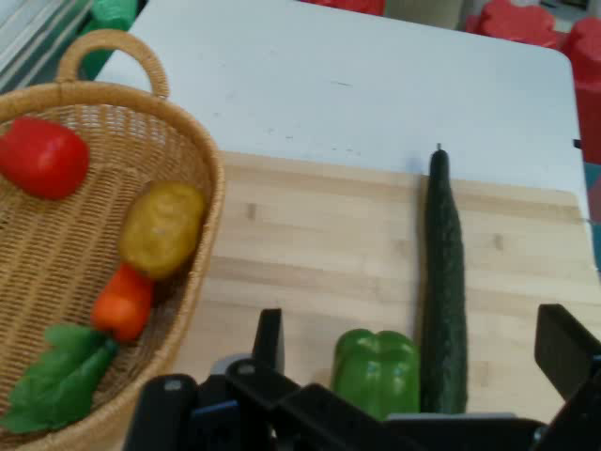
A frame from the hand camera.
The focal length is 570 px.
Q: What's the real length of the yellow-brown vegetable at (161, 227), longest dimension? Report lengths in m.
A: Approximately 0.084 metres.
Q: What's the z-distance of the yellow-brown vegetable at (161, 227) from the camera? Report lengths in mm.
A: Approximately 438 millimetres.
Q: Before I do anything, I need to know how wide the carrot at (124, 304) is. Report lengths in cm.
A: Approximately 3.9 centimetres.
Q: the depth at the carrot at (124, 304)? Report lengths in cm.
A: Approximately 43.5 centimetres.
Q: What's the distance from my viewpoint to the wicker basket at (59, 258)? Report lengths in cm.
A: Approximately 50.9 centimetres.
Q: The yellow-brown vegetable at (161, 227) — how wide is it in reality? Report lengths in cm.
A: Approximately 5.8 centimetres.
